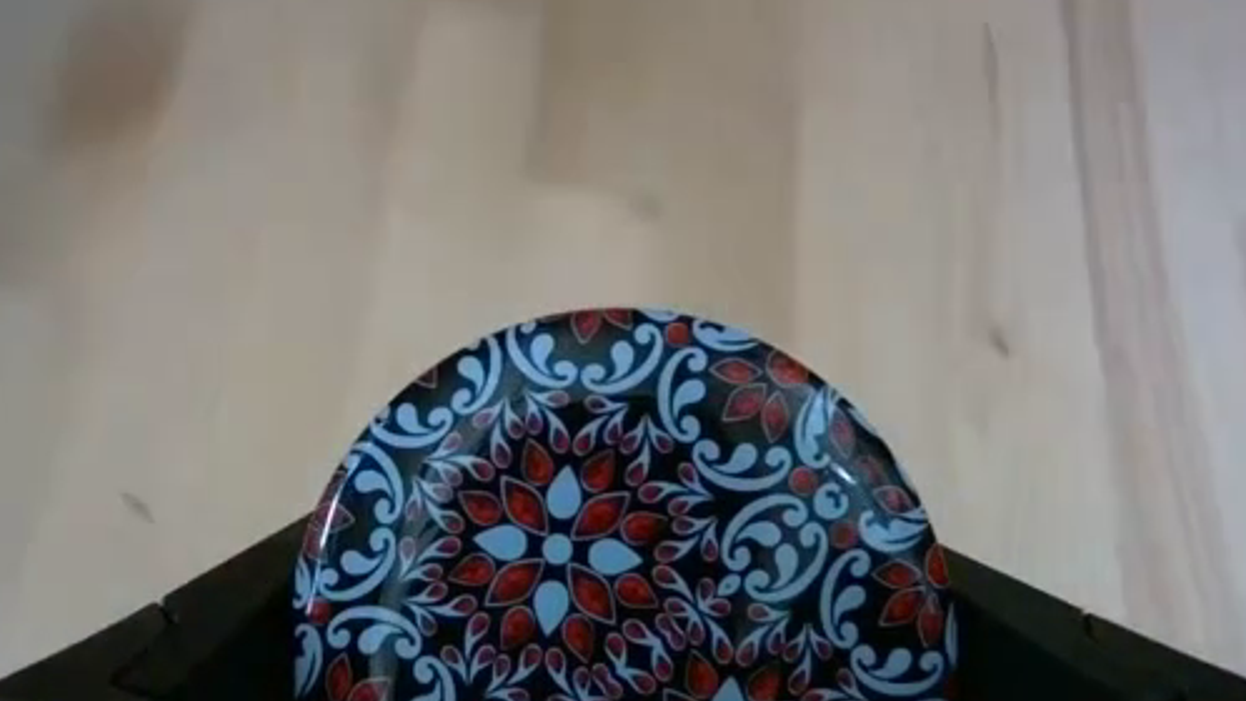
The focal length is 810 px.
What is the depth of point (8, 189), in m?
0.30
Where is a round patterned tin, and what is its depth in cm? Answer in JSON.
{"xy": [626, 627], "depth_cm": 7.1}
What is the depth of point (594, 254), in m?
0.28
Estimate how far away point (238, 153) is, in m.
0.30
